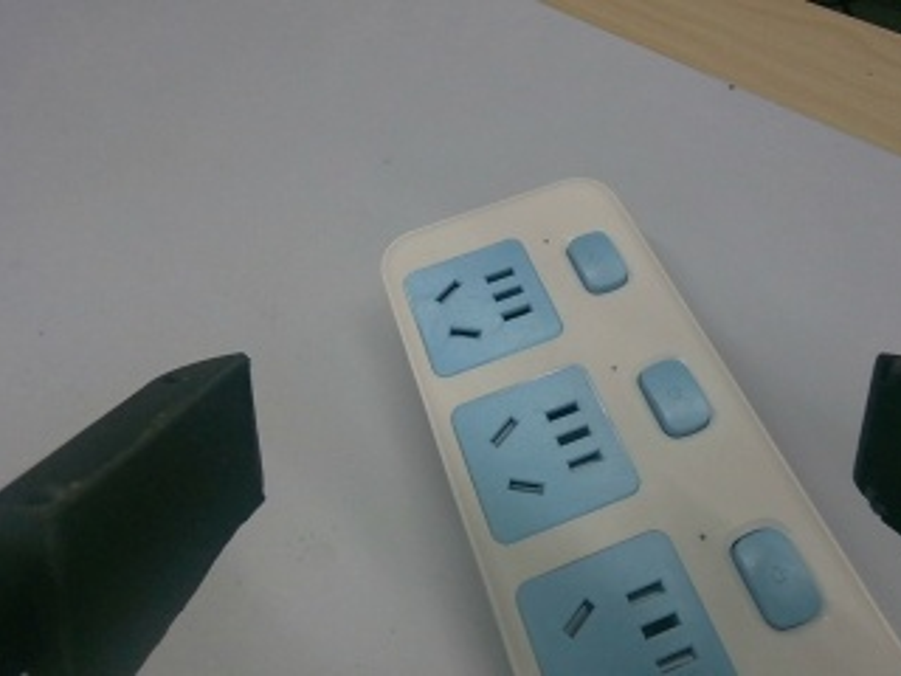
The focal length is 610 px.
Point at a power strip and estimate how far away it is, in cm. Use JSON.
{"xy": [665, 567], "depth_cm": 12.2}
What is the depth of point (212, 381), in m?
0.080
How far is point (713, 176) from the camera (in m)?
0.213
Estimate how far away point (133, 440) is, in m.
0.067
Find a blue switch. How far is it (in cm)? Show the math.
Pixel: (598, 263)
Edges: (577, 272), (618, 252)
Span in the image = sqrt((618 - 577)^2 + (272 - 252)^2) = 46 px
Physical span ≈ 1.2 cm
Distance = focal length * physical span / span in the image = 610 * 1.2 / 46 = 15.9 cm
